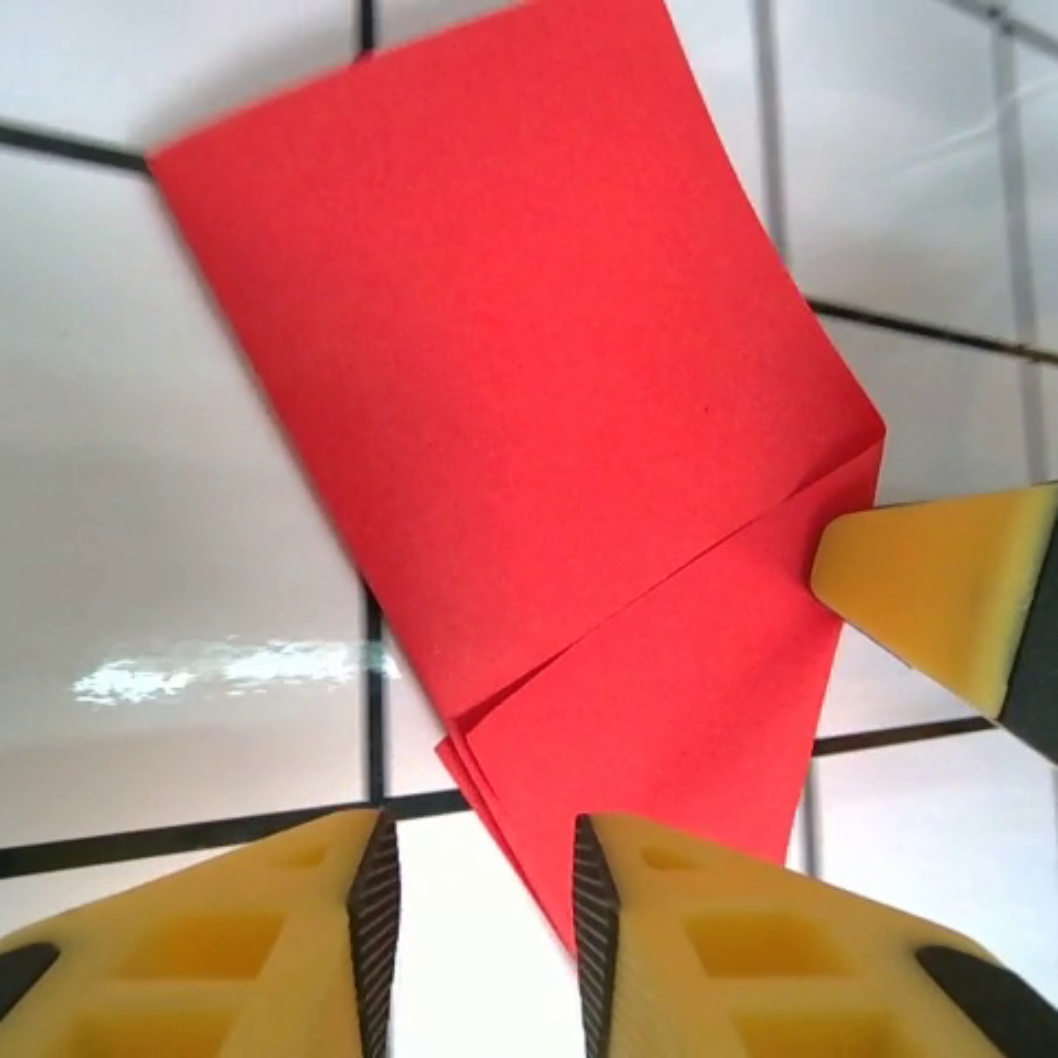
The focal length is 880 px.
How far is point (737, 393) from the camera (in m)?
0.17
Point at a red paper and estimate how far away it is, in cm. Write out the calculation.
Location: (574, 417)
Edges: (394, 54), (786, 839)
Span in the image = sqrt((786 - 394)^2 + (839 - 54)^2) = 877 px
Real span: about 16.5 cm
Depth = focal length * real span / span in the image = 880 * 16.5 / 877 = 16.6 cm
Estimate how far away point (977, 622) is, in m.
0.13
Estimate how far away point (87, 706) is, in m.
0.12
